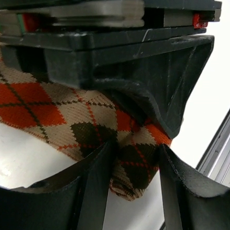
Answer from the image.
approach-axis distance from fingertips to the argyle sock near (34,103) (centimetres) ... 2.1
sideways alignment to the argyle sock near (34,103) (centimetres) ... left 7.2
